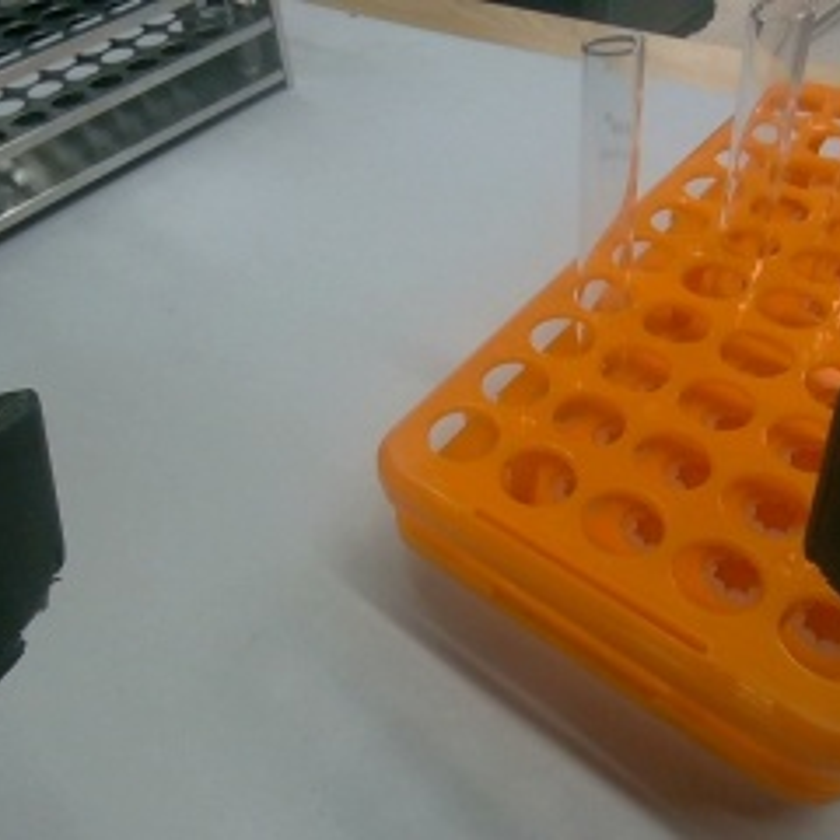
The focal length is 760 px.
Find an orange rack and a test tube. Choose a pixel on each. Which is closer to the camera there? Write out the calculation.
Orange rack: at (603, 463), depth ≈ 18.0 cm
Test tube: at (771, 113), depth ≈ 20.1 cm
Compare the depths: 18.0 < 20.1
Answer: orange rack
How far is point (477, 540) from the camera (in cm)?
17.7
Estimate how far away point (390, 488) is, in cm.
19.0
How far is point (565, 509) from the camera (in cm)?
17.3
